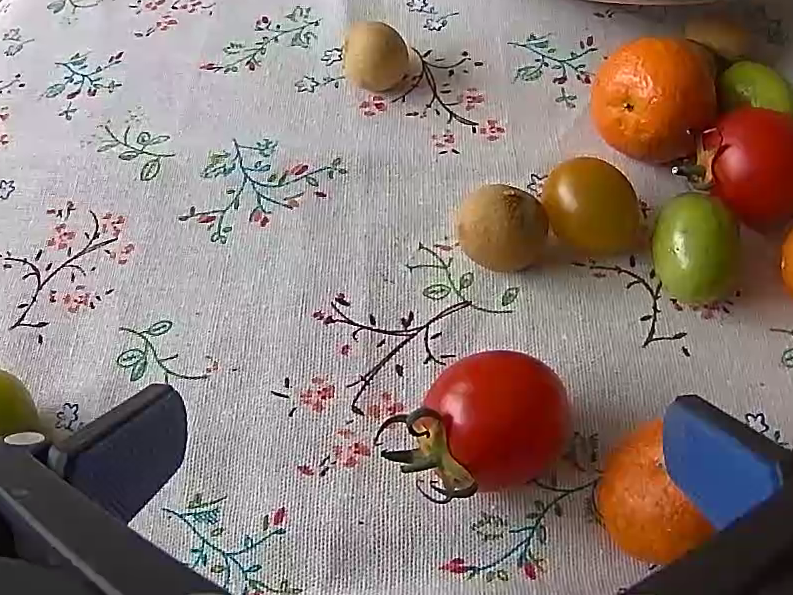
The red tomato at column 494, row 418 has a width of 0.04m.
In camera coordinates, the green tomato at column 694, row 233 has a depth of 0.20m.
In camera coordinates, the red tomato at column 494, row 418 has a depth of 0.16m.
The distance between the camera and the small orange at column 655, row 98 comes out to 0.22m.
